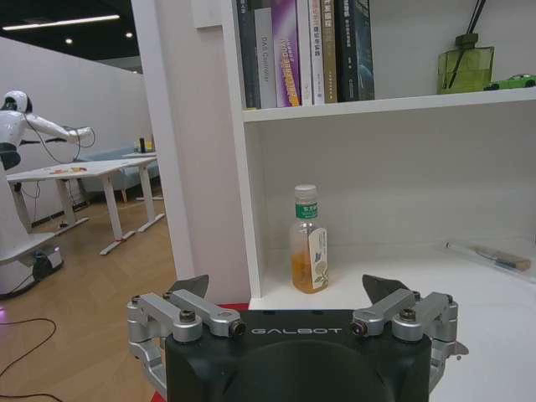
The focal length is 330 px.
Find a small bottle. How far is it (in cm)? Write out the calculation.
Location: (307, 236)
Endpoints: (306, 184), (310, 292)
Apparent size = √((310 - 306)² + (292 - 184)²) = 108 px
Actual size ≈ 20.0 cm
Distance from the camera = focal length · actual size / apparent size = 330 · 20.0 / 108 = 61.1 cm
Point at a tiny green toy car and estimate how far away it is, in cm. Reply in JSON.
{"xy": [522, 79], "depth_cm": 54.3}
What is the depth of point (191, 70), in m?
0.740
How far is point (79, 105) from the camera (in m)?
4.733
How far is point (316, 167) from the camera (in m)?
0.773
